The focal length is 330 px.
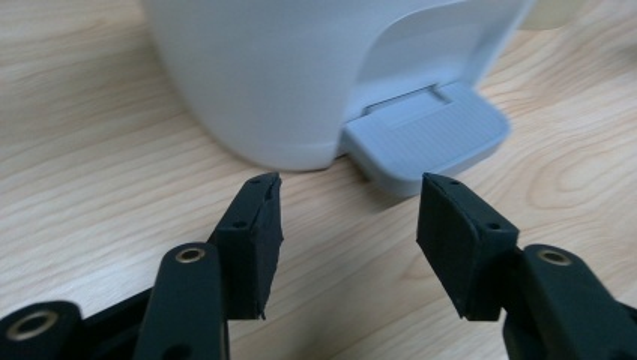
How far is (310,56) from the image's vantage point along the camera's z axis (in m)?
0.095

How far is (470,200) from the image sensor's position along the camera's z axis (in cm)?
8.0

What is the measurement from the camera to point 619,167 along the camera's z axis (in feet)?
0.571

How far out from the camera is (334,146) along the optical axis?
0.134 m

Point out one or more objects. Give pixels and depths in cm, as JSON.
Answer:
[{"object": "pedal", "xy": [428, 138], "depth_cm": 13.1}]

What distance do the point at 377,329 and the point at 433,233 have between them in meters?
0.048

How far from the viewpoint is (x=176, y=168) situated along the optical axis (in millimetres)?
146

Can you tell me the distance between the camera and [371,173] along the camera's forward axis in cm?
12.7

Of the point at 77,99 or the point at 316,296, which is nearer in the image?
the point at 316,296

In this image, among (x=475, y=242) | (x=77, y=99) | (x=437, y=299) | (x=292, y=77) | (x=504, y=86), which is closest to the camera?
(x=475, y=242)

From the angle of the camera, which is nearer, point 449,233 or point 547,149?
point 449,233

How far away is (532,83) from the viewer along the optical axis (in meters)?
0.211

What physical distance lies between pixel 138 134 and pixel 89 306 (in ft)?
0.260

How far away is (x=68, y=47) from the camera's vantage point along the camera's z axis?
0.611ft

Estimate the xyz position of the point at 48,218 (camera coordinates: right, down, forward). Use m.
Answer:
(-0.106, 0.015, 0.126)

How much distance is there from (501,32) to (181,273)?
0.481ft

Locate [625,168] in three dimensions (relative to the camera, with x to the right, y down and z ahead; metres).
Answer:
(0.165, -0.006, 0.174)

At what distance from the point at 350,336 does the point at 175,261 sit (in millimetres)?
73
